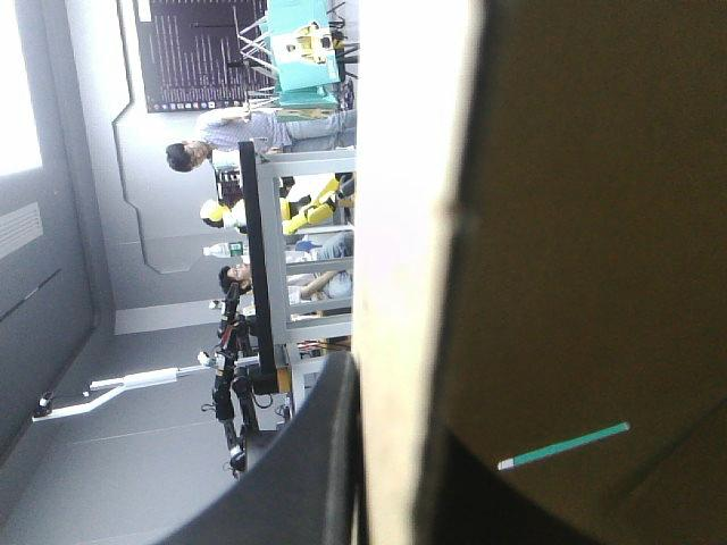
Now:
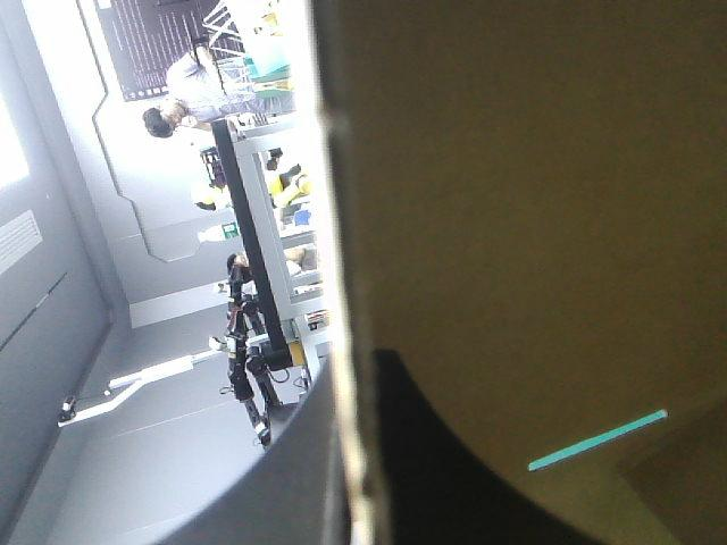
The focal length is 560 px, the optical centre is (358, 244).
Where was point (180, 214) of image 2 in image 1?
[183, 227]
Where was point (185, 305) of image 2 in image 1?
[172, 319]
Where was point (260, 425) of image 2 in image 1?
[236, 448]
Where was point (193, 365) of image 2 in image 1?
[178, 377]
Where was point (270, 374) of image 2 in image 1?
[254, 397]
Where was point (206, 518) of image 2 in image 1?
on the gripper
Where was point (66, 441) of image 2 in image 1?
[35, 437]
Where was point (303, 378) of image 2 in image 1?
[286, 407]
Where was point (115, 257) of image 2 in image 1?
[111, 261]
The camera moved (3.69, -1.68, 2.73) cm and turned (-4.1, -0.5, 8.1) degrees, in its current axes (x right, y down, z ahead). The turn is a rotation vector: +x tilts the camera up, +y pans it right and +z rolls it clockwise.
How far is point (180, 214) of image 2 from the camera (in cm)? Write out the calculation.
In image 1: (183, 227)
Lens distortion: small
Without the rotation = (183, 227) rotated by (4.1, 0.5, -8.1) degrees = (184, 212)
Disparity in x = 184 − 180 = 4 px, too small to triangulate
Depth by eye ≈ 561.4 cm
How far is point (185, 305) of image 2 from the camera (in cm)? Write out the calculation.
In image 1: (172, 319)
Lens distortion: small
Without the rotation = (172, 319) rotated by (4.1, 0.5, -8.1) degrees = (188, 303)
Disparity in x = 188 − 185 = 3 px, too small to triangulate
Depth by eye ≈ 580.2 cm
